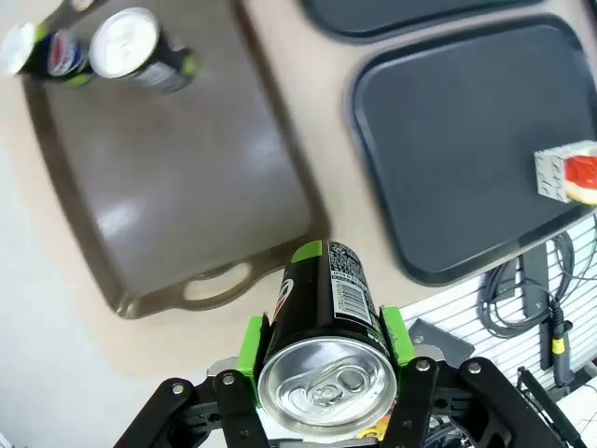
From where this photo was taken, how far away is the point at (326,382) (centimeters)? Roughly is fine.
11
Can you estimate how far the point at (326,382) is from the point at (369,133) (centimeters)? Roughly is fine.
28
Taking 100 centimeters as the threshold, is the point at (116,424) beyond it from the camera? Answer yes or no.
no
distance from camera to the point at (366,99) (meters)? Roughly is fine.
0.32
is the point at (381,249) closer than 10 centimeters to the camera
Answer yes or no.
no
